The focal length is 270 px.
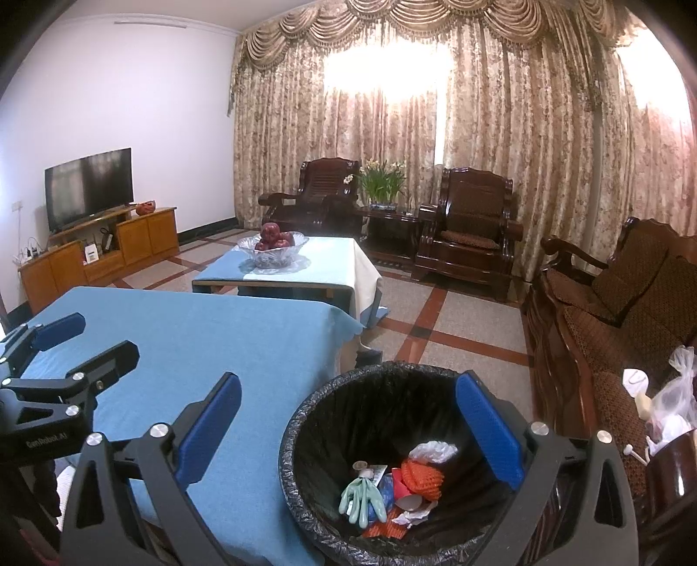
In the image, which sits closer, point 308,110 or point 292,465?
point 292,465

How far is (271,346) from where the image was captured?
533 mm

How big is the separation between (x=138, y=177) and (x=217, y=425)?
361.7cm

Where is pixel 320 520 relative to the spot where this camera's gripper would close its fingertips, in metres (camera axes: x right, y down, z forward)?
(-0.032, 0.205, 0.083)

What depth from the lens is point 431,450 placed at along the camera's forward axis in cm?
41.1

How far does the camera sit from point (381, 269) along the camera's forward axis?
234.1cm

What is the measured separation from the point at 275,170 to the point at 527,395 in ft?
12.195

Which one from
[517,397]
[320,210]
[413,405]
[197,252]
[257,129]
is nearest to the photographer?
[413,405]

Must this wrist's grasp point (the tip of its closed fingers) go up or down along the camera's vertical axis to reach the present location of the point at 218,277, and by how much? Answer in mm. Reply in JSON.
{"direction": "up", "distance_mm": 101}

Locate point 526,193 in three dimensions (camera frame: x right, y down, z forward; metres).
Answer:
(1.722, -1.005, 2.049)

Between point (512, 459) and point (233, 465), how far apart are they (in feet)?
1.144

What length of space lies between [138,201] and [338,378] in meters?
3.449

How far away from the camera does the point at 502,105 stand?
5.972ft

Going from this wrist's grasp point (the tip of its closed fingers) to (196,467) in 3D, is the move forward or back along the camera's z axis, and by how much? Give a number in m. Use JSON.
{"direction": "back", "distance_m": 0.062}

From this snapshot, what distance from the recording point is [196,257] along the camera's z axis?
2.653 m

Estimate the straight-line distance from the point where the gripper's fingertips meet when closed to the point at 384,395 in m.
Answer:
0.338

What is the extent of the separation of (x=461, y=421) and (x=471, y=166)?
102.73 inches

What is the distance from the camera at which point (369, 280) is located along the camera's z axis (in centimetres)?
128.0

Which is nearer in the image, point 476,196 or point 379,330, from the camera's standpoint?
point 379,330

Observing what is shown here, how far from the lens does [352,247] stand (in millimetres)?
1188

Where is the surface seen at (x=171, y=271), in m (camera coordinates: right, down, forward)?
(-1.786, -0.251, 2.272)

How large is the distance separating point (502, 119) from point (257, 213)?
136.58 inches

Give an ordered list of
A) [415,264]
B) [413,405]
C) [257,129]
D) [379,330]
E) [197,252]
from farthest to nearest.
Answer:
[257,129] > [197,252] > [415,264] > [379,330] > [413,405]

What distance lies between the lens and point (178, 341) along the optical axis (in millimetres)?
519

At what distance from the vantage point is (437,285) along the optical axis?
2062 mm

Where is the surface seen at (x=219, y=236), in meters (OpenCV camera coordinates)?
(-1.873, -0.878, 3.502)

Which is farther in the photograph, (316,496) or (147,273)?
(147,273)
